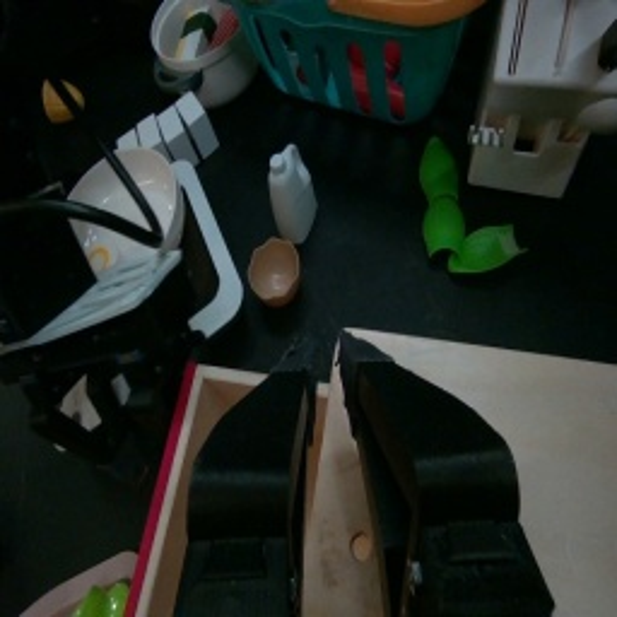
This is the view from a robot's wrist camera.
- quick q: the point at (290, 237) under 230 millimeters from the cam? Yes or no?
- No.
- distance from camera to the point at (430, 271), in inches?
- Roughly 11.9 inches.
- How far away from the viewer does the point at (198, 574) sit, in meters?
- Roughly 0.067 meters.
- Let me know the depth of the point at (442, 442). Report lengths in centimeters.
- Roughly 7.6 centimeters.
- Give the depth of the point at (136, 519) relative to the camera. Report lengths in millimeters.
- Roughly 278 millimeters.
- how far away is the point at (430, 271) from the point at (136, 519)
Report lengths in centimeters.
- Roughly 26.6 centimeters.
